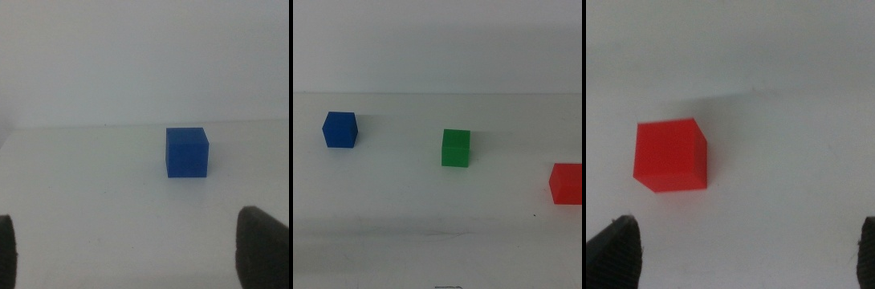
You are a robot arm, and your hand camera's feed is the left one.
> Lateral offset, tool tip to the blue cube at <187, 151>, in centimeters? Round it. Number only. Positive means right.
+9
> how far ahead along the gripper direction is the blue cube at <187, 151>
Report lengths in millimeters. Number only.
327
